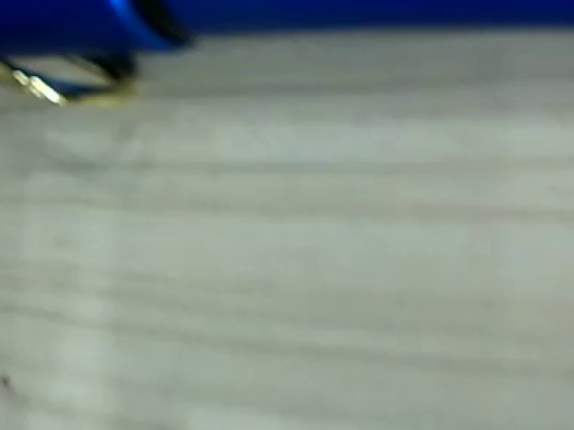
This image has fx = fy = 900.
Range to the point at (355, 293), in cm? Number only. 5
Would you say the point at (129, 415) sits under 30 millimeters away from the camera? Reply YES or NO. NO
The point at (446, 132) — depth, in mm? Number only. 47
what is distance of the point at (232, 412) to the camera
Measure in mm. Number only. 57
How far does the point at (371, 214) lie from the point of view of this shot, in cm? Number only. 5
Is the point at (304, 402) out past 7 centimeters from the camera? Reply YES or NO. NO
